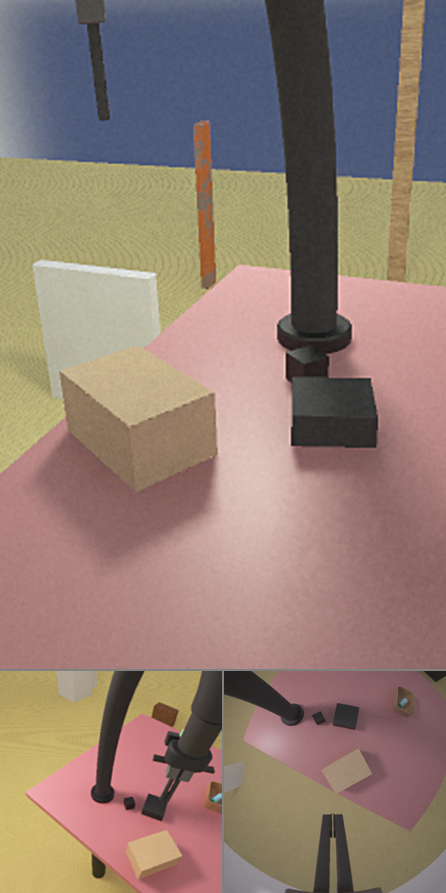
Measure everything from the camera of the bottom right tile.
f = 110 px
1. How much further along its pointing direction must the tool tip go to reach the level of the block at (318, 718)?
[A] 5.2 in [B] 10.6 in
[B] 10.6 in
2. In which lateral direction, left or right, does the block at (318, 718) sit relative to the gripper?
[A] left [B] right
[A] left
